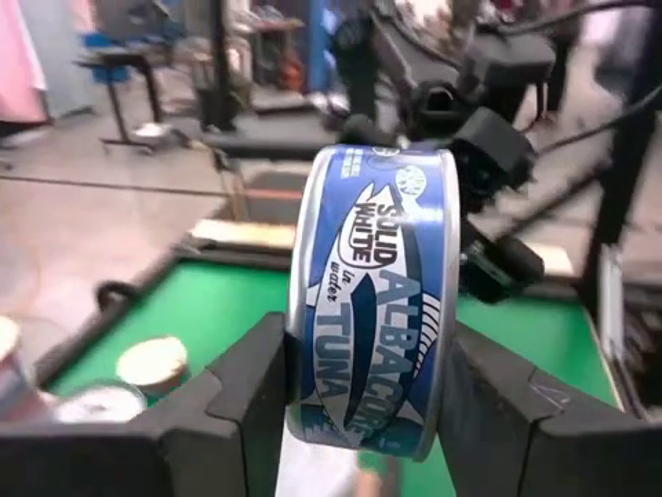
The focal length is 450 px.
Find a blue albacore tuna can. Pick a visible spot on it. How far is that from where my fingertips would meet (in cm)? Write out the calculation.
Where the fingertips would meet: at (358, 330), depth ~ 11.0 cm
Blue albacore tuna can: at (374, 297), depth ~ 8.8 cm
Ahead = object depth - fingertip depth = 8.8 - 11.0 = -2.2 cm
Right of the fingertips ~ 0.1 cm
Down from the fingertips ~ -1.0 cm
Distance = sqrt(ahead**2 + right**2 + down**2) = sqrt((-2.2)**2 + 0.1**2 + (-1.0)**2) = 2.4 cm
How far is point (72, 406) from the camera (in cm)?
34.1
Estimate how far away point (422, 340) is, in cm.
8.8
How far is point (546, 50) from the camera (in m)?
0.340
